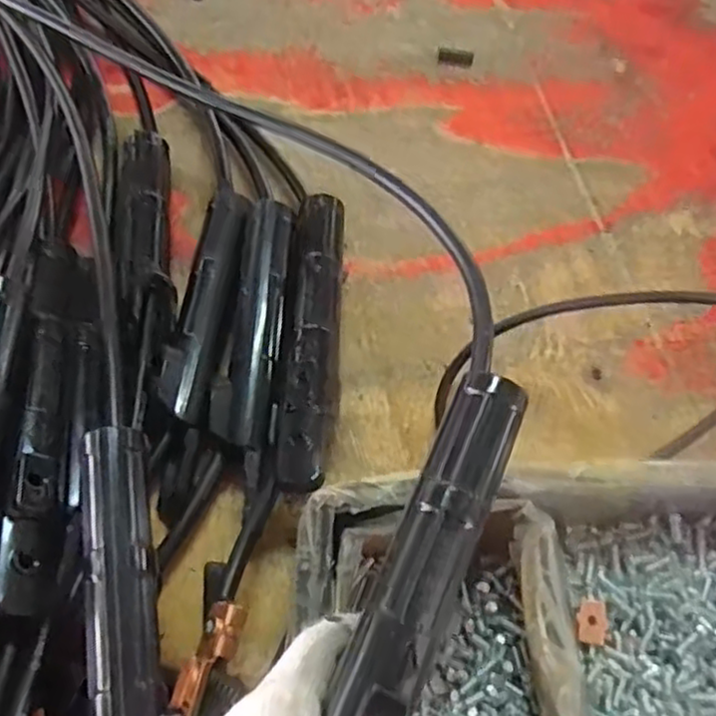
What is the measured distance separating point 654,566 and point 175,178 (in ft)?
1.196

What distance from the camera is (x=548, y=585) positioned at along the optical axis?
1.056 ft

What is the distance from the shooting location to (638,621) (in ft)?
1.148

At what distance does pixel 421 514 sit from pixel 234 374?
147 millimetres

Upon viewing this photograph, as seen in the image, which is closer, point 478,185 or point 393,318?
point 393,318

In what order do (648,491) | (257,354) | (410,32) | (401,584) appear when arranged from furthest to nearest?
(410,32)
(257,354)
(648,491)
(401,584)

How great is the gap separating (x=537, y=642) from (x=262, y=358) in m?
0.192

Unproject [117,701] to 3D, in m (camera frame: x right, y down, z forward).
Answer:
(-0.086, 0.123, 0.248)

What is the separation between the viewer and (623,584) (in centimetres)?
35.7

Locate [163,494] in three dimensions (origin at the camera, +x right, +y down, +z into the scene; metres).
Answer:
(-0.100, 0.070, 0.362)

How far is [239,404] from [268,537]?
6.9 centimetres

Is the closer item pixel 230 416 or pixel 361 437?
pixel 230 416

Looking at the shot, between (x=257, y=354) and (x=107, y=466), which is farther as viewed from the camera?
(x=257, y=354)

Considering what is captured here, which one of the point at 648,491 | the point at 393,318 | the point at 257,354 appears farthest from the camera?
the point at 393,318

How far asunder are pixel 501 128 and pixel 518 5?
14.8 cm

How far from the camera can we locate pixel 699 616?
0.351 m

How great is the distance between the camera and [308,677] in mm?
243

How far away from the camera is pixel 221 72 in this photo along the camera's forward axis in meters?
0.526

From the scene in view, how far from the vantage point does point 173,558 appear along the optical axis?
34.7 cm

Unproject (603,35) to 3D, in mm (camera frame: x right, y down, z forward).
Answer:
(194, -255, 598)

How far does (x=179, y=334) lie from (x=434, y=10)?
1.205ft

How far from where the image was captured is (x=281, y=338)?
390mm

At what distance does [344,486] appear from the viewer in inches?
12.82
